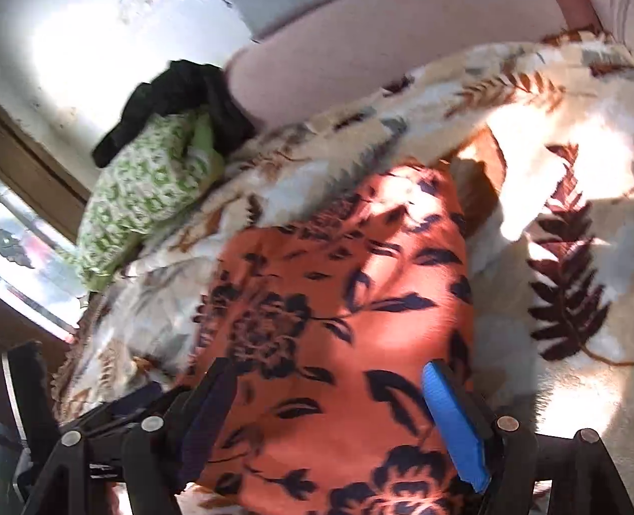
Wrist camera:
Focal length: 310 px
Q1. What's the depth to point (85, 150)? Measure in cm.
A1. 101.3 cm

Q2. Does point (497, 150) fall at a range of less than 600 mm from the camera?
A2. Yes

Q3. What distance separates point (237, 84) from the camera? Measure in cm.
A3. 53.2 cm

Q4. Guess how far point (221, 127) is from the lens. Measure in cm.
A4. 56.8 cm

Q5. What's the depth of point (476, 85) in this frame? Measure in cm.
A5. 31.7 cm

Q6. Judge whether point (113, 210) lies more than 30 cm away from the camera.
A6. Yes

